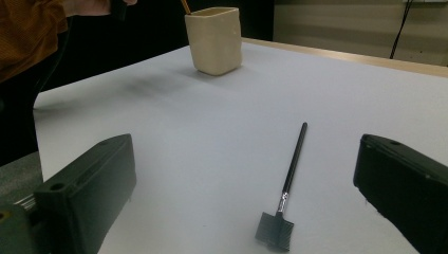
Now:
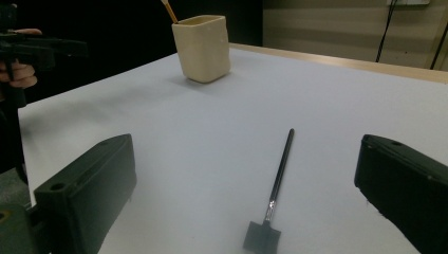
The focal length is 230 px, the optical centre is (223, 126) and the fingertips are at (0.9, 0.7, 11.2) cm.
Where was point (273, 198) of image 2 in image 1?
[285, 190]
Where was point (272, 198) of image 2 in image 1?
[284, 190]
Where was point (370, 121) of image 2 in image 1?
[383, 116]
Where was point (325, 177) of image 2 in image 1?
[339, 171]
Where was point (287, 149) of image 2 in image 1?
[300, 143]
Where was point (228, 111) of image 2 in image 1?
[240, 104]
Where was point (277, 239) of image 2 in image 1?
[290, 231]
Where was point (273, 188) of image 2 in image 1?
[285, 181]
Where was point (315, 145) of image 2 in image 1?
[328, 139]
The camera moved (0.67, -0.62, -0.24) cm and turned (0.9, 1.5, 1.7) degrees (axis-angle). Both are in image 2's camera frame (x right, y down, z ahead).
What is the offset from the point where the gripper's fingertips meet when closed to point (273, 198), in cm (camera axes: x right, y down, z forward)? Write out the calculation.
Same point in image 1: (285, 190)
Lens distortion: small
With the camera's turn undone = (285, 190) rotated by (-0.9, -1.5, -1.7) degrees = (281, 192)
Shift in x = 281 - 273 = 8 px, too small to triangulate
Depth by eye: about 20.9 cm
Right of the camera = (x - centre x) * depth / focal length = (273 - 223) * 20.9 / 230 = 4.5 cm
Down from the camera = (y - centre y) * depth / focal length = (198 - 126) * 20.9 / 230 = 6.5 cm
From the fingertips = (right, down, depth) - fingertips = (4.5, 6.5, 20.9) - (0.9, 0.7, 11.2) = (3.6, 5.8, 9.7) cm
Would closing now pinch that exact spot? no
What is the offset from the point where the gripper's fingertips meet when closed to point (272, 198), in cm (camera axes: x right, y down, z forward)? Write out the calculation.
Same point in image 1: (284, 190)
Lens distortion: small
With the camera's turn undone = (284, 190) rotated by (-0.9, -1.5, -1.7) degrees = (280, 192)
Shift in x = 280 - 272 = 8 px, too small to triangulate
Depth by eye: about 20.8 cm
Right of the camera = (x - centre x) * depth / focal length = (272 - 223) * 20.8 / 230 = 4.4 cm
Down from the camera = (y - centre y) * depth / focal length = (198 - 126) * 20.8 / 230 = 6.5 cm
From the fingertips = (right, down, depth) - fingertips = (4.4, 6.5, 20.8) - (0.9, 0.7, 11.2) = (3.5, 5.8, 9.6) cm
Would closing now pinch that exact spot? no
